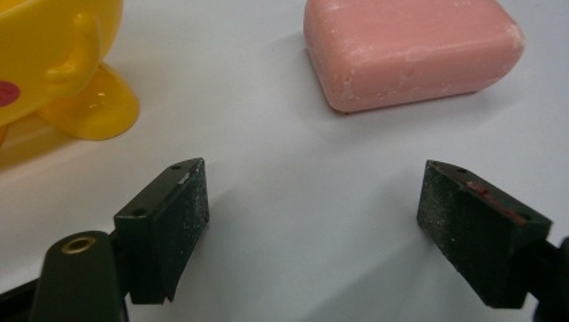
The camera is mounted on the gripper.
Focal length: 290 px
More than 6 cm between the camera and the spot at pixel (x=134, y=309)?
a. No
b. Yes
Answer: b.
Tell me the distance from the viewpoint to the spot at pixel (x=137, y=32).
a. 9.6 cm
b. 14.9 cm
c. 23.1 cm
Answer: b.
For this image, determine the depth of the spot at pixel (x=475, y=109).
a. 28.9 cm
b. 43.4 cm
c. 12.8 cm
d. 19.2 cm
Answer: c.
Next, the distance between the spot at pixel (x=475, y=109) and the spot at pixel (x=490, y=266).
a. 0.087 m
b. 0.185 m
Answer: a.
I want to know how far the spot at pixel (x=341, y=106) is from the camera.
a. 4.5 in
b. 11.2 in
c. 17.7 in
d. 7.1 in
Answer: a.
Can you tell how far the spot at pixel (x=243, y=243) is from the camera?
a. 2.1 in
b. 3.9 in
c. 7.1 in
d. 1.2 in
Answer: b.
